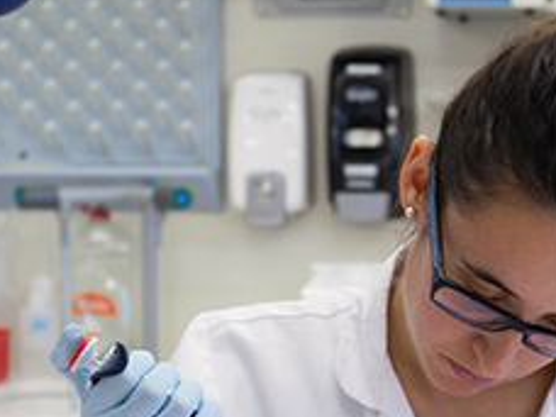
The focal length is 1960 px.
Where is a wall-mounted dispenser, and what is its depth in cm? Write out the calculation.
Position in the image: (367, 130)
Edge pixels: (359, 220), (374, 47)
Size in the image = √((374 - 359)² + (220 - 47)²) = 174 px
Actual size ≈ 22.1 cm
Depth = focal length · actual size / size in the image = 1960 · 22.1 / 174 = 248.9 cm
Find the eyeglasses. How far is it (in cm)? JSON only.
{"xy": [501, 318], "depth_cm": 132.8}
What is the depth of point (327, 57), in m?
2.58
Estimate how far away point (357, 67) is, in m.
2.50
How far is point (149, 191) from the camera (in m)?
2.52
